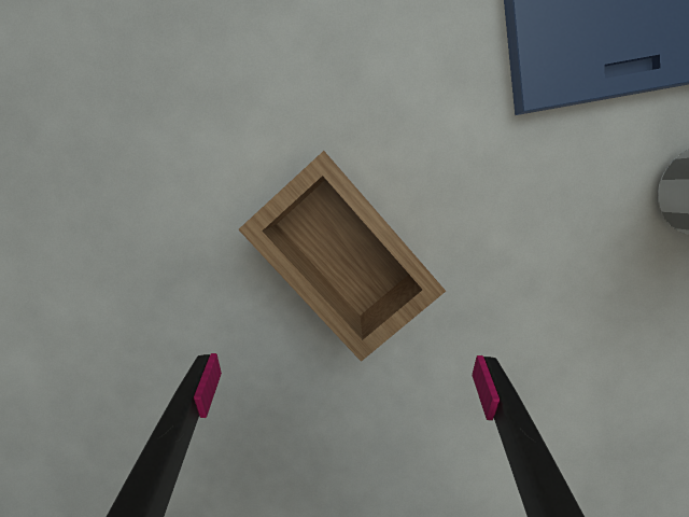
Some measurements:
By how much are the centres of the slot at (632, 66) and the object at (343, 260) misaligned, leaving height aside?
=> 186 mm.
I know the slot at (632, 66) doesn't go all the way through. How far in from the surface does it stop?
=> 6 mm.
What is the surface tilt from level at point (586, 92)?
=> 0°.
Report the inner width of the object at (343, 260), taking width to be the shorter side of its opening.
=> 40 mm.
